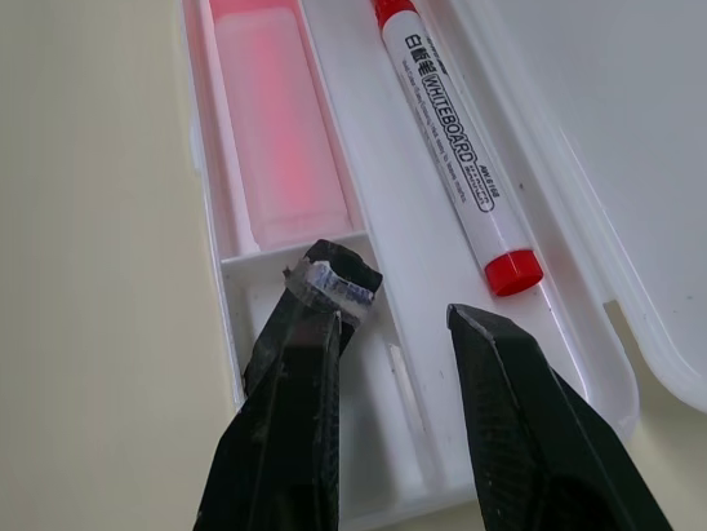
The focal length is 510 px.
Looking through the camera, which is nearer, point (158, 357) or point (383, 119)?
point (158, 357)

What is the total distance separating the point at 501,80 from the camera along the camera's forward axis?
15.0cm

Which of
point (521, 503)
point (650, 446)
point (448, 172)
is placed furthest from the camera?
point (448, 172)

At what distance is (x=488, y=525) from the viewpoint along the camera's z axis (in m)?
0.08

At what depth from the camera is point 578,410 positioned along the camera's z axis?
0.07m

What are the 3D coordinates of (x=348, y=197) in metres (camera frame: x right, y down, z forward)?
(-0.001, -0.018, 0.137)

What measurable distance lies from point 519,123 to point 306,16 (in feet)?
0.27

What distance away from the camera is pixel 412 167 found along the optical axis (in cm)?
14.9

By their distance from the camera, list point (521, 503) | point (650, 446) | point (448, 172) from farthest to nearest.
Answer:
point (448, 172), point (650, 446), point (521, 503)

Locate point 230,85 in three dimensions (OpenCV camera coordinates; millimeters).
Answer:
(-37, -53, 151)

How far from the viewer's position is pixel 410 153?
151 mm

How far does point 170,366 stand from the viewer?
0.411 ft

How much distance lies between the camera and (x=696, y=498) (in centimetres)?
11.4

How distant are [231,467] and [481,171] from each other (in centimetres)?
10.2

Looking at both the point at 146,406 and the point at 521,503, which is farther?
the point at 146,406

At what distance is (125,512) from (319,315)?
65mm

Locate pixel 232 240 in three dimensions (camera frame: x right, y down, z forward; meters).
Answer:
(-0.033, -0.007, 0.138)

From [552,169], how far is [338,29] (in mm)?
86

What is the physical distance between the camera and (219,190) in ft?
0.47

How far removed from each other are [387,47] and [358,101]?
0.073 feet

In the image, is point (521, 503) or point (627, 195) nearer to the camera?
point (521, 503)

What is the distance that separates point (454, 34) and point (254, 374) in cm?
12.2

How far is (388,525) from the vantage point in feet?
0.36
